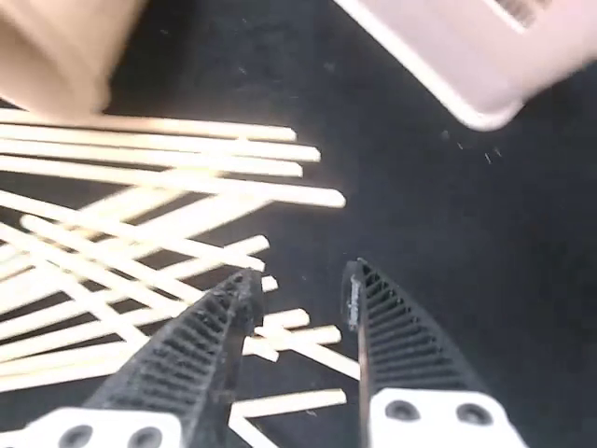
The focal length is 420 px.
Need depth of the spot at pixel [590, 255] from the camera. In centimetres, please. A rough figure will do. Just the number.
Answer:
19
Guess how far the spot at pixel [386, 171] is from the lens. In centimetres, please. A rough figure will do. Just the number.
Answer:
19
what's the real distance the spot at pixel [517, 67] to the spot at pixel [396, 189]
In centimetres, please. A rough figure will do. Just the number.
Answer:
6
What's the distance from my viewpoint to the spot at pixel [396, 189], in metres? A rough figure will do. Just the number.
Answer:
0.19
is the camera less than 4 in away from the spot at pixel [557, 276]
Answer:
No
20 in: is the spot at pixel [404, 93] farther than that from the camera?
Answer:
No
